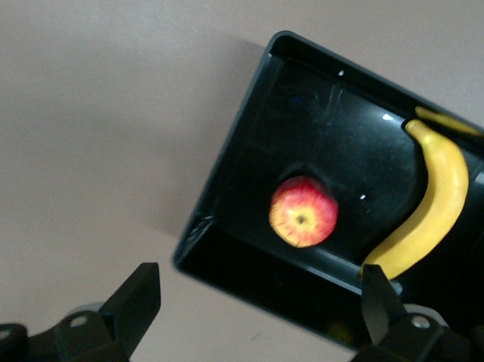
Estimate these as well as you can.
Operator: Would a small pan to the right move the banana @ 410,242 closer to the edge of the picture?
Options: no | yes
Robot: no
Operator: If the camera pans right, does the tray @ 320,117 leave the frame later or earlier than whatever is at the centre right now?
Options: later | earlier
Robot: later
